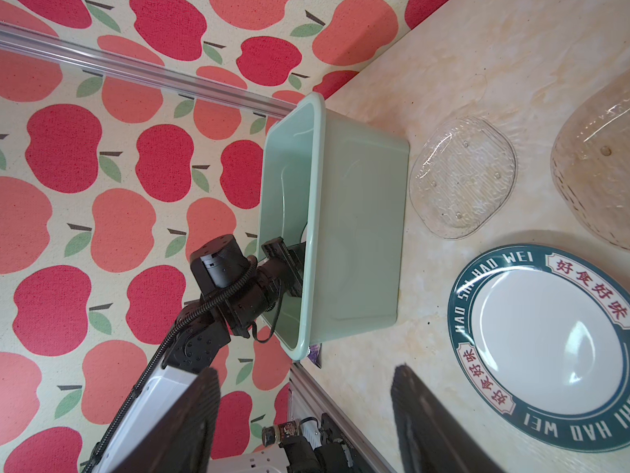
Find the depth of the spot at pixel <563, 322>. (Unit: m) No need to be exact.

Around 0.28 m

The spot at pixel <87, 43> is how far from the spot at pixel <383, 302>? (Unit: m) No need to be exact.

Around 0.79 m

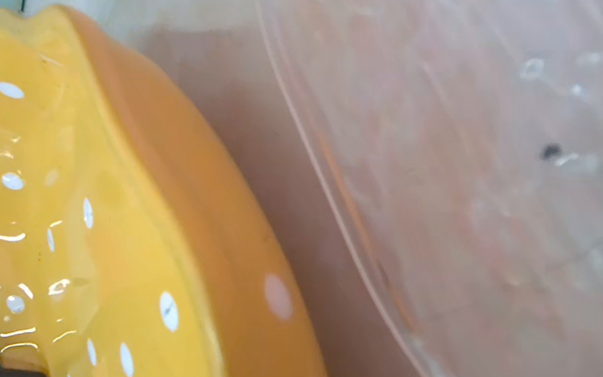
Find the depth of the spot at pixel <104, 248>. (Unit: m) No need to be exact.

Around 0.15 m

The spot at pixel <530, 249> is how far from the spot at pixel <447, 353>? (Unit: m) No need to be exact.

Around 0.02 m

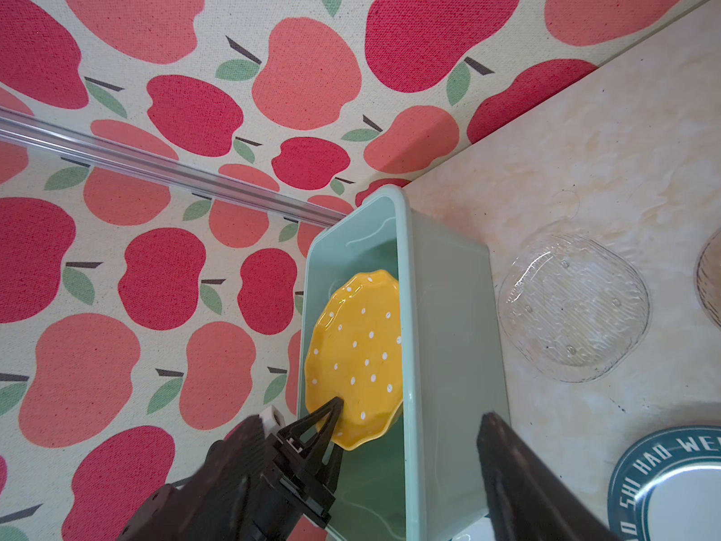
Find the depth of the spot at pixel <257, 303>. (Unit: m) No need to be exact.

Around 0.69 m

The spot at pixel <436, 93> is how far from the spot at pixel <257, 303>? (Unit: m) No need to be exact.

Around 0.53 m

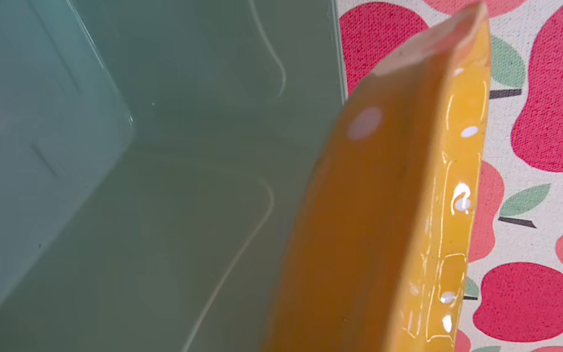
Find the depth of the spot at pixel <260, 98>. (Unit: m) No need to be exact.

Around 0.30 m

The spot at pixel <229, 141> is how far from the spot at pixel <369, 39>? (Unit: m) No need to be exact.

Around 0.21 m

